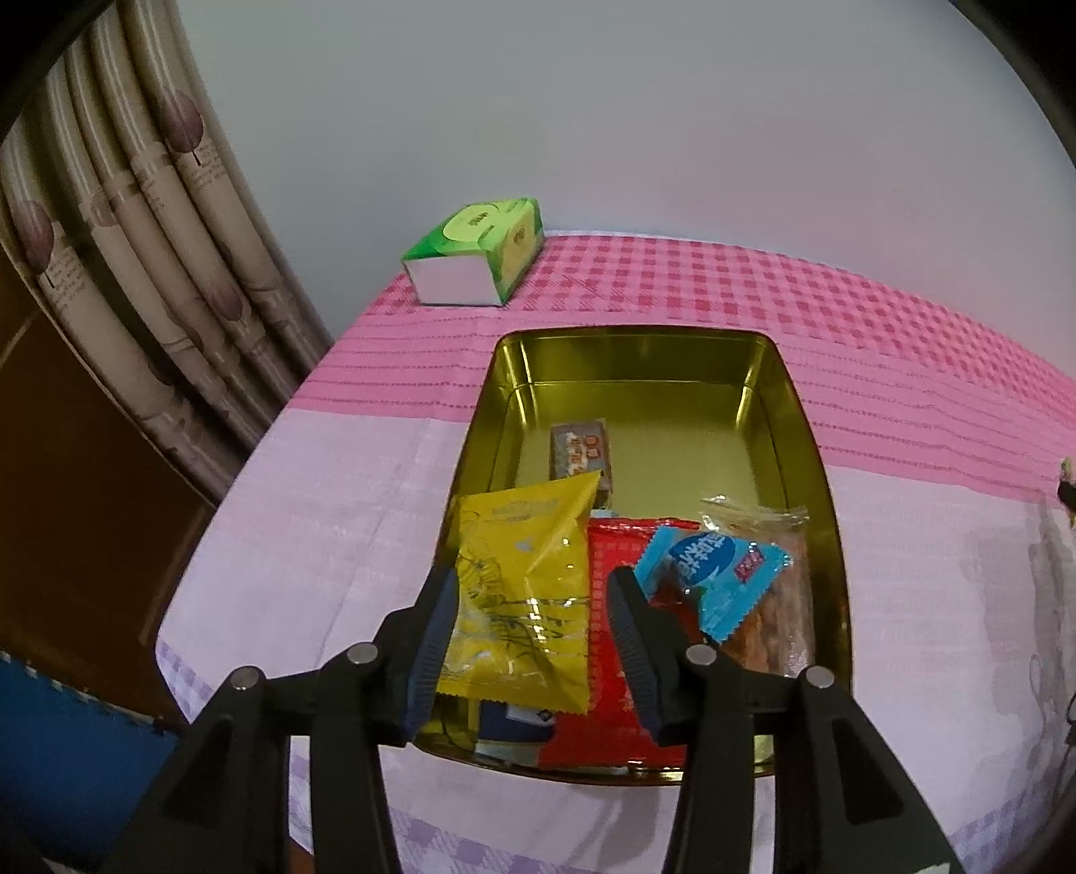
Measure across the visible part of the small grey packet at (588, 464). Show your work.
Actual size: about 3.3 cm
Edges: (548, 468), (610, 463)
Size in the image = sqrt((610 - 548)^2 + (468 - 463)^2) = 62 px
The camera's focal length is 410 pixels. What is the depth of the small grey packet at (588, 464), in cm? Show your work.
Depth = focal length * actual size / size in the image = 410 * 3.3 / 62 = 21.8 cm
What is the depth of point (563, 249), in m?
0.415
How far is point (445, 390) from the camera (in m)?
0.304
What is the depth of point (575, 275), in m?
0.374
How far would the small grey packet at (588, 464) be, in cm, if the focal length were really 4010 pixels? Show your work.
Depth = focal length * actual size / size in the image = 4010 * 3.3 / 62 = 213.4 cm
